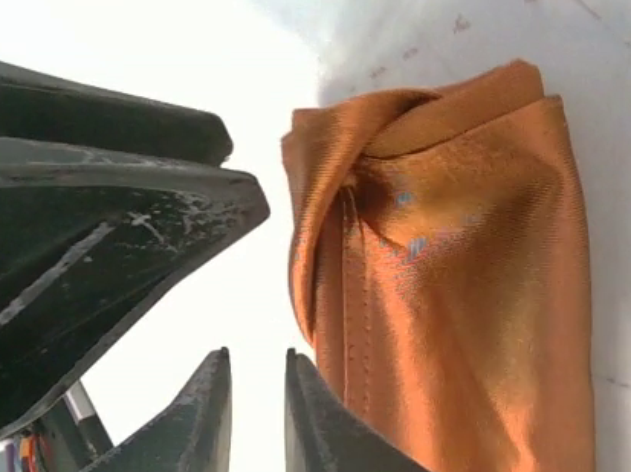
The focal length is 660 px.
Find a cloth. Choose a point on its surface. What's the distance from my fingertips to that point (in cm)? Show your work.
Where the fingertips would meet: at (256, 362), depth: about 14.9 cm
Cloth: at (440, 268), depth: about 15.4 cm
Ahead = object depth - fingertip depth = 15.4 - 14.9 = 0.5 cm
Right of the fingertips: about 4.3 cm
Down from the fingertips: about -2.1 cm
Straight-line distance = sqrt(ahead^2 + right^2 + down^2) = sqrt(0.5^2 + 4.3^2 + (-2.1)^2) = 4.8 cm
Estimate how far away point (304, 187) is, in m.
0.160
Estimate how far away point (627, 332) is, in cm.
13.8
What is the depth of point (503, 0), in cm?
14.4
